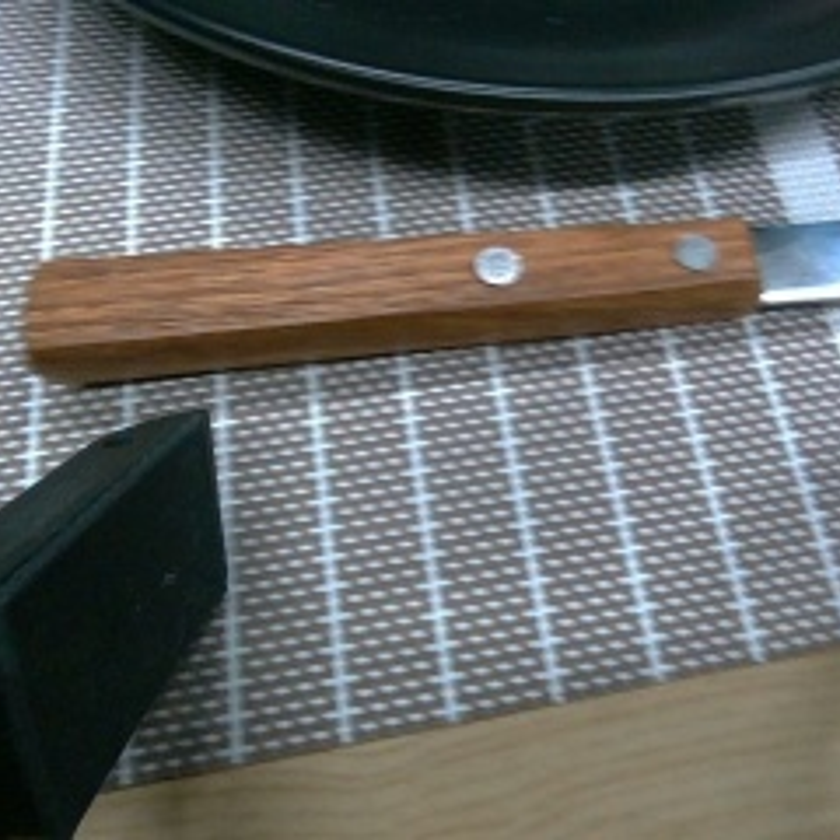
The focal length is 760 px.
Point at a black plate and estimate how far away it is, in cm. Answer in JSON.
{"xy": [481, 54], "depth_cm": 10.7}
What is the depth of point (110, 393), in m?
0.107
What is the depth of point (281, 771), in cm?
8.9
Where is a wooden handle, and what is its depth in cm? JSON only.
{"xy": [152, 316], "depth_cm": 9.9}
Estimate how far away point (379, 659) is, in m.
0.094
